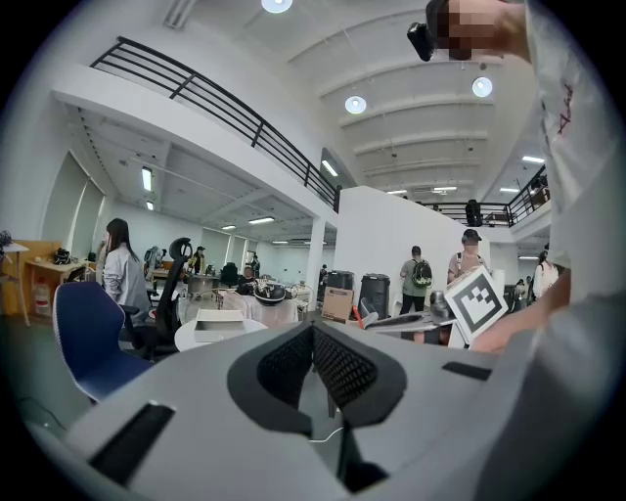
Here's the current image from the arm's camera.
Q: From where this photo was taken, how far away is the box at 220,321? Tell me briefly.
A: Roughly 64 cm.
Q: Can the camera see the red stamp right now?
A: nope
